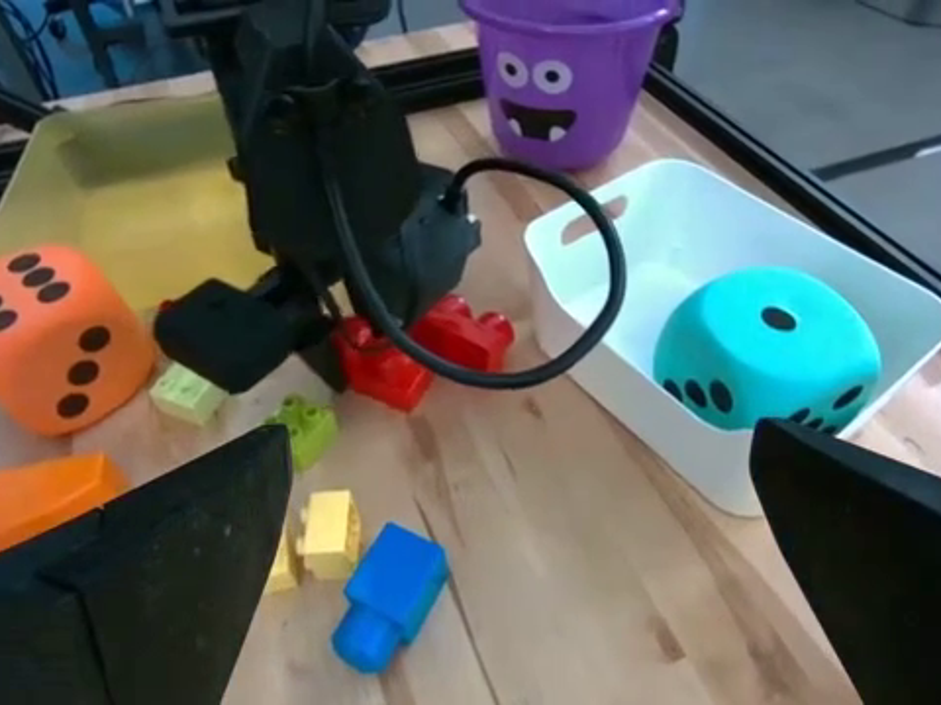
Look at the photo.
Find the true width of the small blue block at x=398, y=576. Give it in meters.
0.037 m

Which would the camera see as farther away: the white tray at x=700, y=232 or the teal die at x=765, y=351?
the white tray

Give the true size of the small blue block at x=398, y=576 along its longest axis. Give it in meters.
0.060 m

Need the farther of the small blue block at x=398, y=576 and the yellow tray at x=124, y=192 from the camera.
the yellow tray

